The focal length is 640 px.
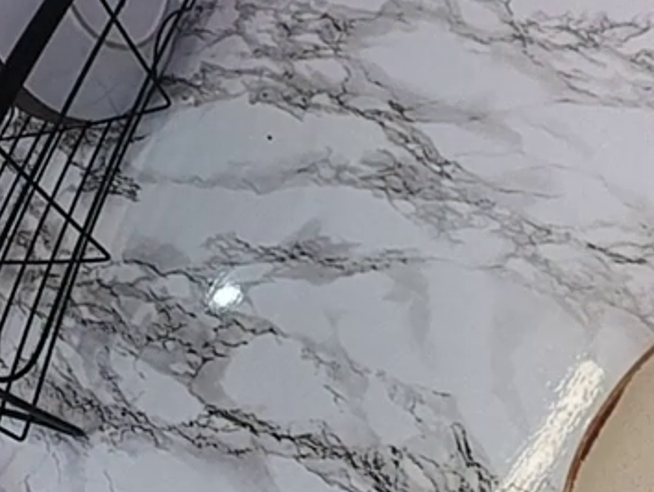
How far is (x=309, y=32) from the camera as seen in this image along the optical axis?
1.436 ft

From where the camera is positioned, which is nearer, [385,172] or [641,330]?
[641,330]

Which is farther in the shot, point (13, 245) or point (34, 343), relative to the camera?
point (13, 245)

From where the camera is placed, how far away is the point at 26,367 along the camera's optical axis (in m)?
0.358

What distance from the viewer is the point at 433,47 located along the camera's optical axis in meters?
0.392

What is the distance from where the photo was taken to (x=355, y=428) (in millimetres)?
285

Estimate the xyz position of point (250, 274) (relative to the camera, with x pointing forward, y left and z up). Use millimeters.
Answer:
(348, 42, -16)

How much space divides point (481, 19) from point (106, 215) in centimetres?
28.1

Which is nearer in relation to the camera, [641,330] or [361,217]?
[641,330]

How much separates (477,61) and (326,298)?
17.5 cm

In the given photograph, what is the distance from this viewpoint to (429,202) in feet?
1.096

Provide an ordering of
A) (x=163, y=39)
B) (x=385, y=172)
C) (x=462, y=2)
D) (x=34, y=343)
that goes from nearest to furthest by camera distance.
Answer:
(x=385, y=172)
(x=34, y=343)
(x=462, y=2)
(x=163, y=39)

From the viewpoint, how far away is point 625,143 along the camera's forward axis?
12.32 inches

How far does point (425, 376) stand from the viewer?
0.941 ft

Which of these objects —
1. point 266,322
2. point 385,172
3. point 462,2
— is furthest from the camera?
point 462,2

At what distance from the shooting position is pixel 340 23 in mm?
433

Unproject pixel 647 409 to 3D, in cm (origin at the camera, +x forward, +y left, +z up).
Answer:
(22.6, -12.8, -6.3)

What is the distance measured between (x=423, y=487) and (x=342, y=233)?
14.1 cm

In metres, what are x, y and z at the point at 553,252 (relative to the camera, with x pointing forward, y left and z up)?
(0.297, -0.110, -0.002)

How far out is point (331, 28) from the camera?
433mm

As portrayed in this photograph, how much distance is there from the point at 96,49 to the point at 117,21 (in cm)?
2.2

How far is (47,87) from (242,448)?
0.795 feet

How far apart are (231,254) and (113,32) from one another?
0.165m
